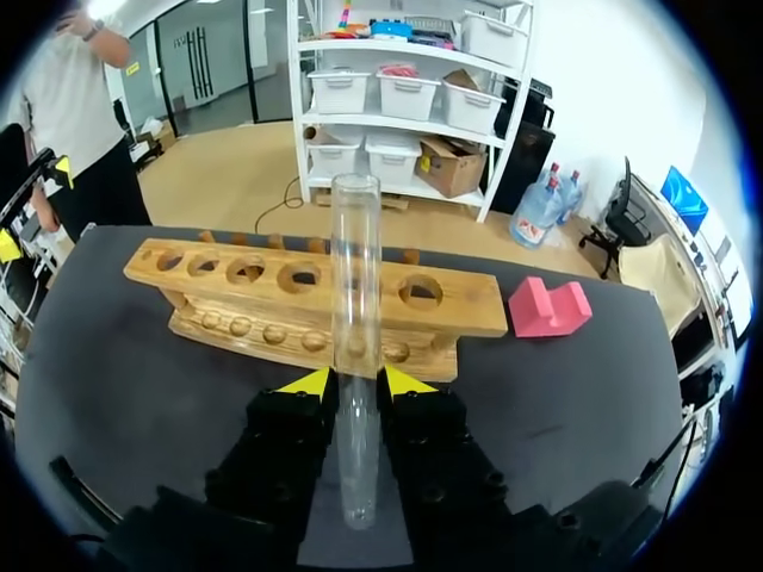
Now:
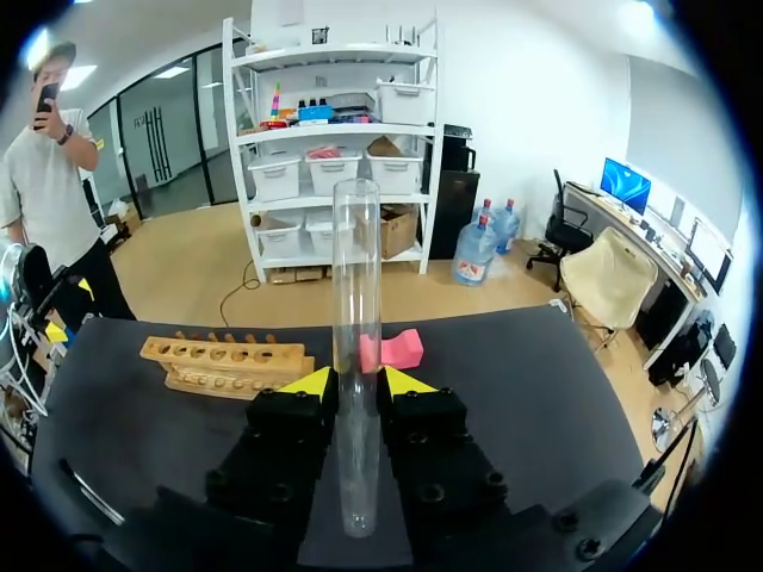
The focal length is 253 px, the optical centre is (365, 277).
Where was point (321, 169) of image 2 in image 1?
[393, 87]
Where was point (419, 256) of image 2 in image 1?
[480, 203]
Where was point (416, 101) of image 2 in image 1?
[507, 41]
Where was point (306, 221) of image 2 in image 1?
[366, 141]
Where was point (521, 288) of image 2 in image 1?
[572, 265]
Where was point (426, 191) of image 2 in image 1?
[501, 136]
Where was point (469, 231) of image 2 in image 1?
[536, 190]
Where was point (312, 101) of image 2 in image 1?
[386, 21]
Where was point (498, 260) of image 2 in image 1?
[556, 229]
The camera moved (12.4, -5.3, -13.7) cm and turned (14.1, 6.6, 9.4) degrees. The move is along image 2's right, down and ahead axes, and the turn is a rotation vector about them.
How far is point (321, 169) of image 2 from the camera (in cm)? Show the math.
Match in image 1: (393, 87)
Lens distortion: too large to triangulate
Estimated depth ≈ 124.6 cm
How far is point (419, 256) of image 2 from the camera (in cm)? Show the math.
Match in image 1: (480, 203)
Lens distortion: too large to triangulate
Estimated depth ≈ 169.6 cm
